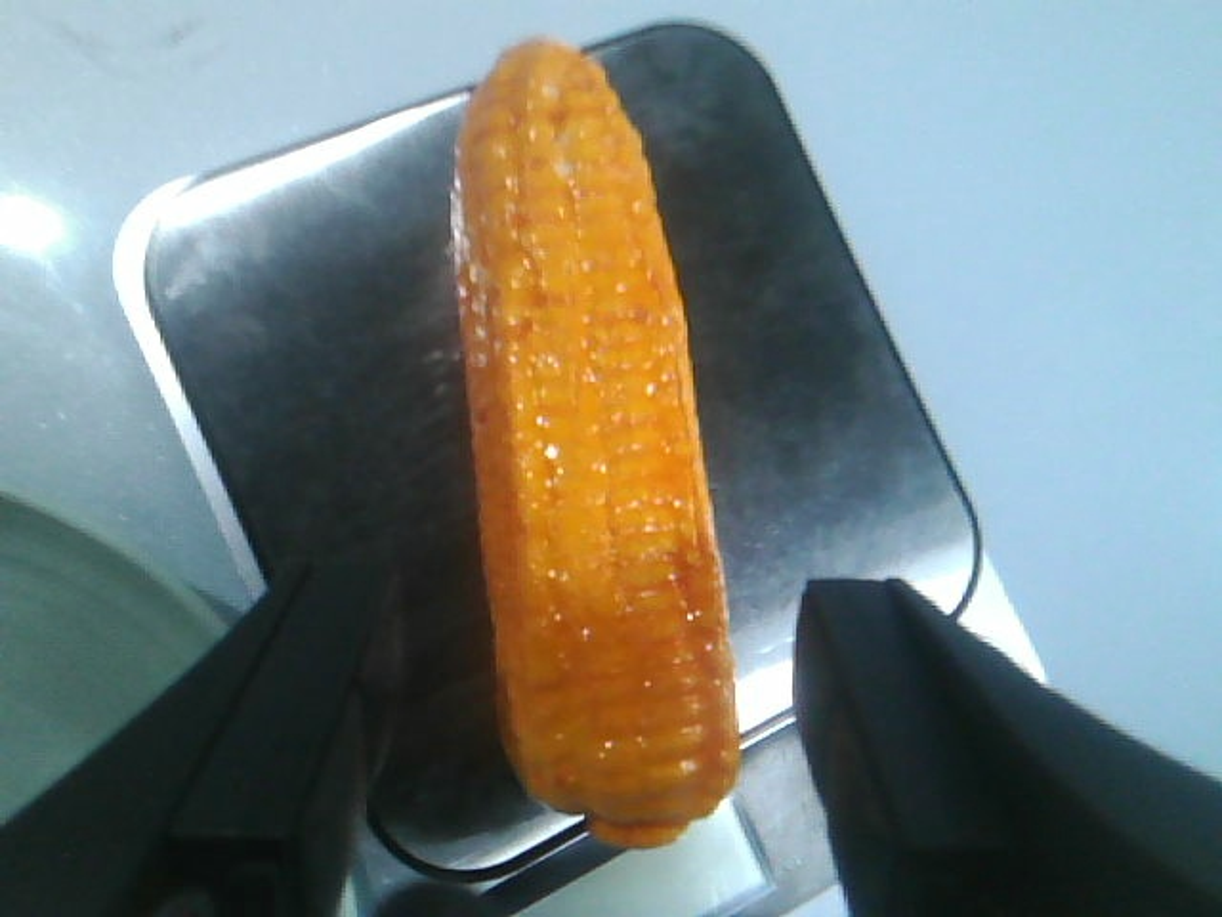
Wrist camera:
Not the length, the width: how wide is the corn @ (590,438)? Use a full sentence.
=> The physical width of the corn @ (590,438) comes out to 3.8 cm.
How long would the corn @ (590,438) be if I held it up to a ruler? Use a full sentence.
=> In real life, the corn @ (590,438) is about 13.3 cm long.
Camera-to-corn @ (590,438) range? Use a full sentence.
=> The scene depth at the corn @ (590,438) is 14.6 cm.
